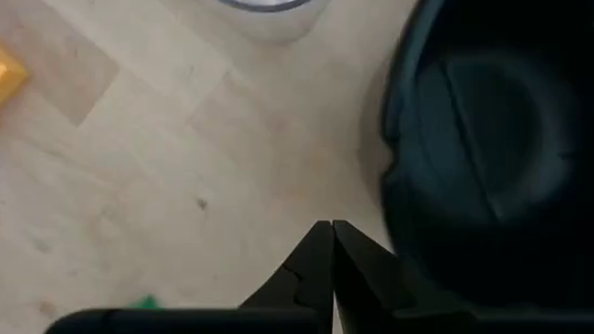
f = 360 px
- depth reading for pixel [31, 6]: 216 millimetres
- more remote of pixel [416, 282] and pixel [78, 79]: Pixel [78, 79]
- depth of pixel [182, 251]: 236 millimetres
- true distance pixel [416, 282] to pixel [182, 251]: 201 millimetres
- pixel [33, 280] distance from pixel [31, 6]: 176 millimetres
